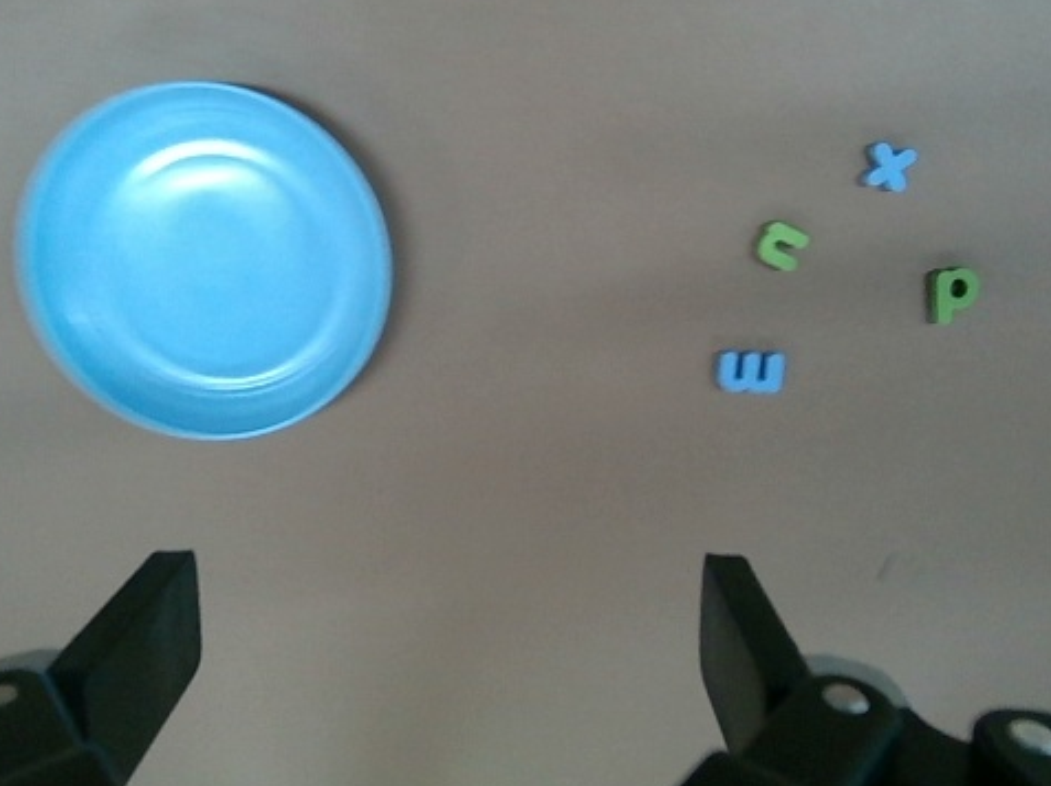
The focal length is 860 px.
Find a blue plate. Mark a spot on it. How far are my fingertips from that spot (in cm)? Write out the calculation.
Where the fingertips would meet: at (449, 603), depth ≈ 16.4 cm
Blue plate: at (203, 258), depth ≈ 48.4 cm
Ahead = object depth − fingertip depth = 48.4 − 16.4 = 32.0 cm
Right of the fingertips ≈ -15.9 cm
Down from the fingertips ≈ -7.5 cm
Total distance = √(ahead² + right² + down²) = √(32.0² + (-15.9)² + (-7.5)²) = 36.5 cm
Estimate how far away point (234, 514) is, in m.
0.522
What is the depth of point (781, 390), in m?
0.511
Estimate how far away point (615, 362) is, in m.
0.505
